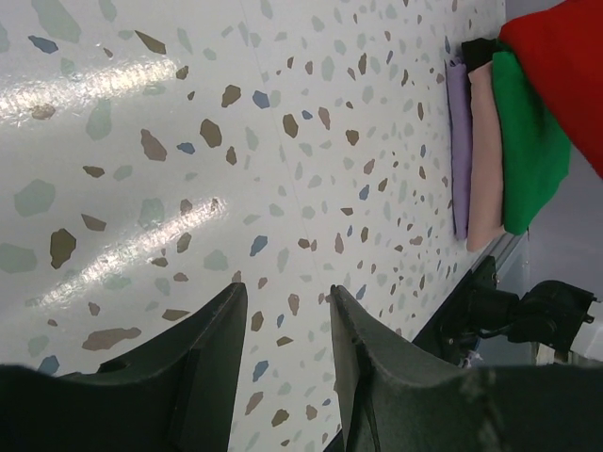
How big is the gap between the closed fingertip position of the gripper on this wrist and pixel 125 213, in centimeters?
12.0

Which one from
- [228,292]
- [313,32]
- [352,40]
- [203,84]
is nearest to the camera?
[228,292]

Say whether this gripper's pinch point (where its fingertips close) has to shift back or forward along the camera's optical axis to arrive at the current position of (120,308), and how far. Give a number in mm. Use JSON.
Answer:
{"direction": "forward", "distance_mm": 66}

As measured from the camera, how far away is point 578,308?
0.452m

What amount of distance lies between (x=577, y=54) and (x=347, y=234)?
302 millimetres

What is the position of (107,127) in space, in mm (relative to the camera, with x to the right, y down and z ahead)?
(-109, -55, 199)

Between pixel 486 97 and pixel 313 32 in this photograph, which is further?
pixel 486 97

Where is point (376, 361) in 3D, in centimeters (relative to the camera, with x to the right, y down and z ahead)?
(1.4, 2.6, 7.3)

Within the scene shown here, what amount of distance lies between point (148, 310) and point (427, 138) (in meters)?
0.360

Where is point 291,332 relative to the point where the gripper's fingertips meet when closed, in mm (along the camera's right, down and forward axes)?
(-6, 65, 167)

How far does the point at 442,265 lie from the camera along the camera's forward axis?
505 mm

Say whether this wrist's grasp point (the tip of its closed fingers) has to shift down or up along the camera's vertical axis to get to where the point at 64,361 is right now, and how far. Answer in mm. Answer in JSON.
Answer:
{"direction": "down", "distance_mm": 47}

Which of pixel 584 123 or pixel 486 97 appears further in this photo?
pixel 486 97

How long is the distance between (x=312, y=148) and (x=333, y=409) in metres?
0.259

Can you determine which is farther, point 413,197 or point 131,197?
point 413,197

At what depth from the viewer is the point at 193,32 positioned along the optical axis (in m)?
0.226

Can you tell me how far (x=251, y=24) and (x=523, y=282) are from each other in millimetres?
762

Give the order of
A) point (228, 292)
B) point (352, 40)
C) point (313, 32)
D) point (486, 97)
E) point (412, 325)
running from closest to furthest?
point (228, 292)
point (313, 32)
point (352, 40)
point (486, 97)
point (412, 325)

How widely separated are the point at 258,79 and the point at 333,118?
0.082 metres

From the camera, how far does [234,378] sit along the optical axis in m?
0.120

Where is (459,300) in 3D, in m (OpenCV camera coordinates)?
(0.222, 0.105, 0.534)

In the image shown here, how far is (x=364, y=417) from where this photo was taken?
69 millimetres

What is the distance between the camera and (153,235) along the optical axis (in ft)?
0.732

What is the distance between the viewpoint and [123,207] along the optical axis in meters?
0.209

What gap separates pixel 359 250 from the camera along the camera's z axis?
370mm

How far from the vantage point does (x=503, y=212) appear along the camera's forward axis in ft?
1.590

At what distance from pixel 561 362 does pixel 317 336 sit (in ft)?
1.110
